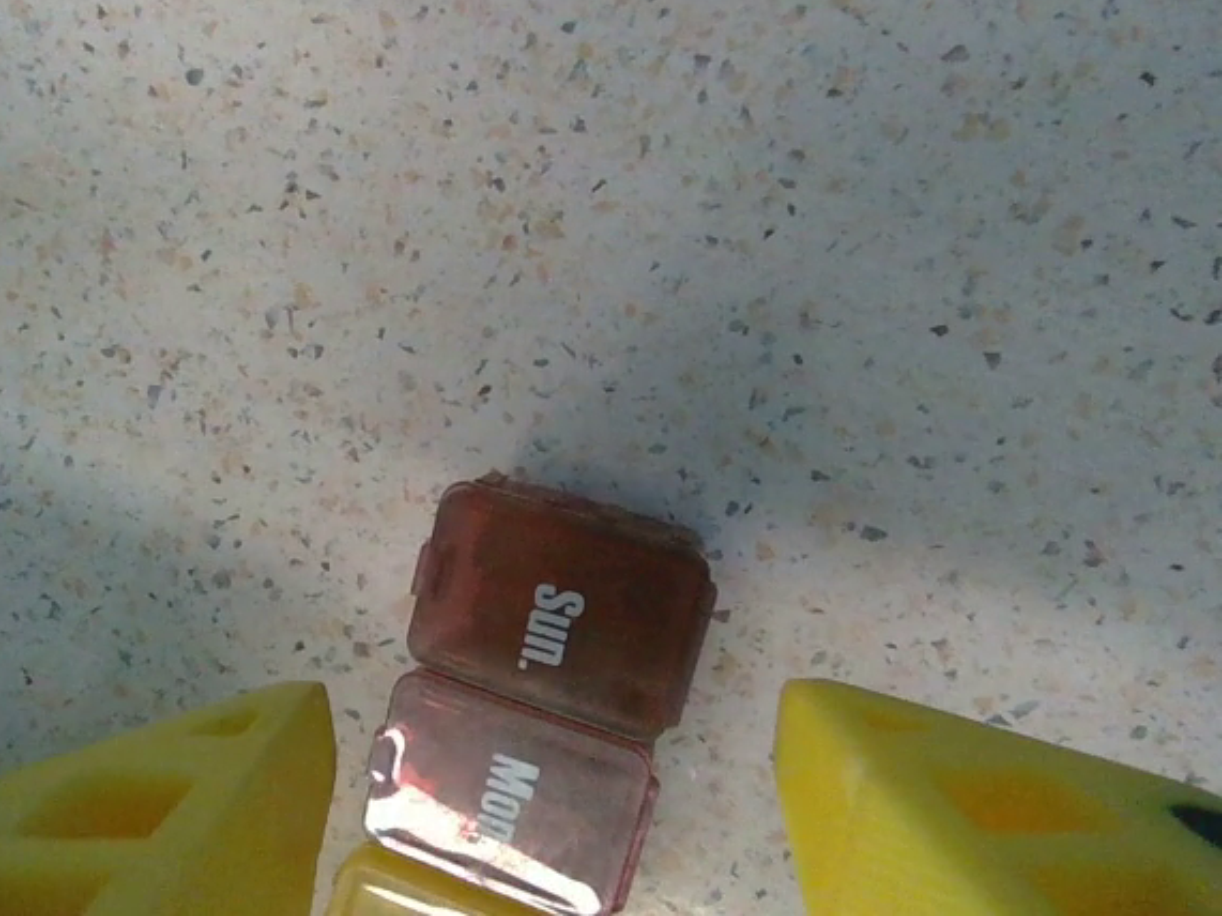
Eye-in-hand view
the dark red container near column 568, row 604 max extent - 4.1 centimeters
